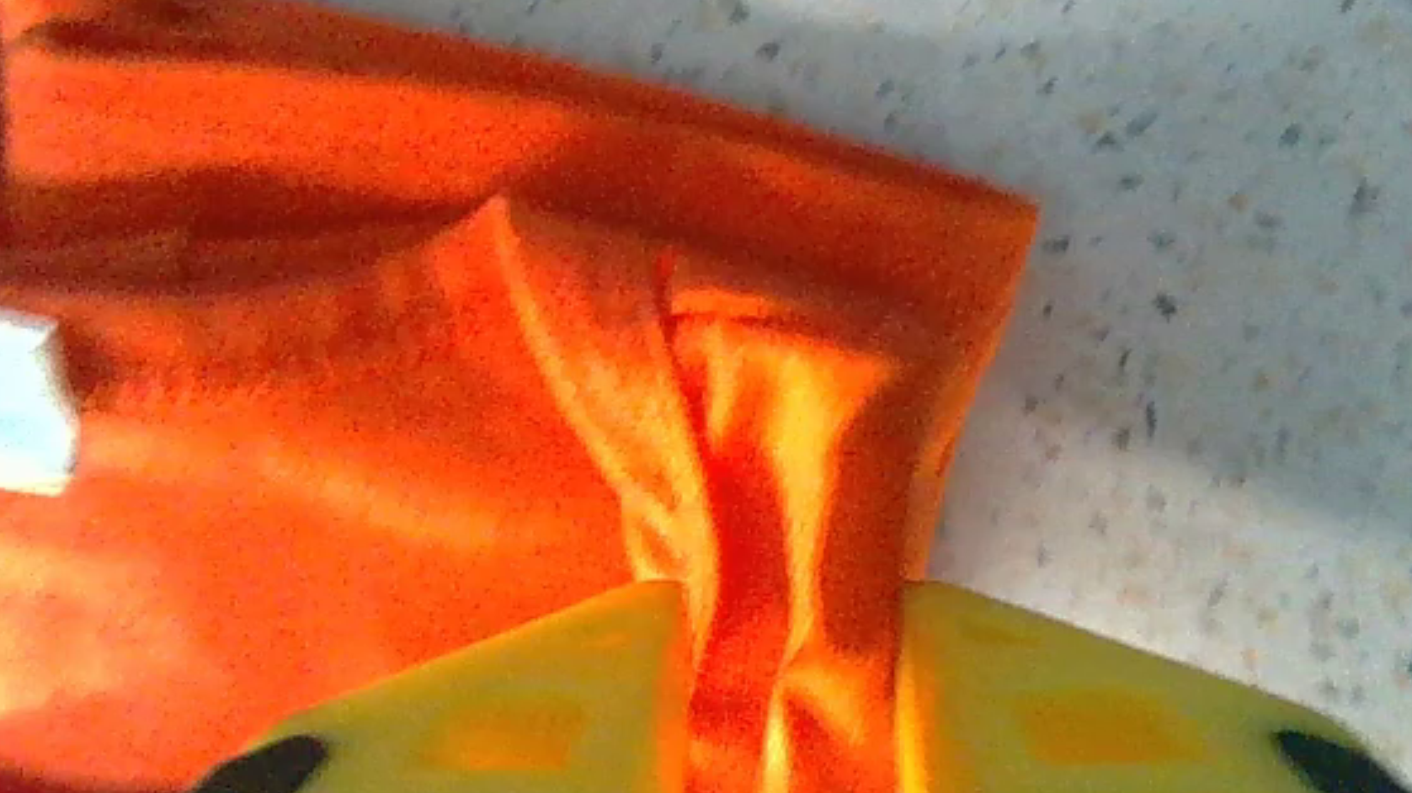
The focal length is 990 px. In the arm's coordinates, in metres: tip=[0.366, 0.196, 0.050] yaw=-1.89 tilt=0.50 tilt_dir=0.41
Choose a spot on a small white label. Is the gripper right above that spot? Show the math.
Small white label: at (18, 395)
Going straight down, the gripper lands at: (795, 626)
Error right in the picture ≈ -0.074 m
Error up in the picture ≈ 0.023 m
Picture right, in the arm's axes = (cos(yaw), sin(yaw)) = (cos(-1.89), sin(-1.89)) = (-0.314, -0.949)
Picture up, in the arm's axes = (-sin(yaw), cos(yaw)) = (0.949, -0.314)
Move = error right × picture right + error up × picture up = -0.074 × (-0.314, -0.949) + 0.023 × (0.949, -0.314) = (0.045, 0.063) m
Goal = tip + move = (0.366, 0.196) + (0.045, 0.063) = (0.411, 0.259) m
Length of the move = √(0.045² + 0.063²) = 0.077 m
Lined up (within 0.02 m)? 0.077 ≥ 0.02, so no
